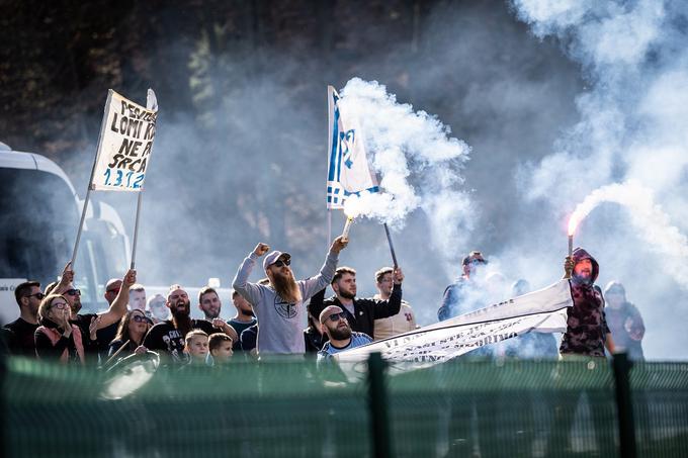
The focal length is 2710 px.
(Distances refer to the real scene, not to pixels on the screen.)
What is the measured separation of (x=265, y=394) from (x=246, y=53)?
175ft

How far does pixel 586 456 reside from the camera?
39.9ft

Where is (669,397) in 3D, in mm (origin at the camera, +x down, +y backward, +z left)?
(859, -13758, -1654)

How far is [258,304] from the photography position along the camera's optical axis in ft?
62.1

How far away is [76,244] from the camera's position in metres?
22.1

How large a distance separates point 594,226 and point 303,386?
36.7 meters

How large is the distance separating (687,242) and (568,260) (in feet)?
58.3

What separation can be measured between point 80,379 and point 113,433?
201 mm

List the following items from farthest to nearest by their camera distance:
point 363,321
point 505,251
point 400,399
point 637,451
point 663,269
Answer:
1. point 505,251
2. point 663,269
3. point 363,321
4. point 637,451
5. point 400,399

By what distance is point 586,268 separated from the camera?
65.3 ft

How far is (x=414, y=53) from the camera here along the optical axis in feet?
197

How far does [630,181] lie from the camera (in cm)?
4050

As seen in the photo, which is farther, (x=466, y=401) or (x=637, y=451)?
(x=637, y=451)

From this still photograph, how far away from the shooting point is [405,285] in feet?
186

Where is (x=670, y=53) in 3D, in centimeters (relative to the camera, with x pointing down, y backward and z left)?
(-259, -3981, -480)

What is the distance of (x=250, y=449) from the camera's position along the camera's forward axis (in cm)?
909

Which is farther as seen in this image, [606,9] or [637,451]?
[606,9]

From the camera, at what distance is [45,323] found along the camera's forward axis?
17859 mm

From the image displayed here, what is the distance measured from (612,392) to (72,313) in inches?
352

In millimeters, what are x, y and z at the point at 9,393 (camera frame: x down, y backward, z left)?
(477, -7836, 968)

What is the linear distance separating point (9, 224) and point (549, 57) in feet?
83.7

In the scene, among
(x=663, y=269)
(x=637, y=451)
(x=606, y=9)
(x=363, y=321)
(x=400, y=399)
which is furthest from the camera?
(x=663, y=269)

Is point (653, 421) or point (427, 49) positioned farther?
point (427, 49)
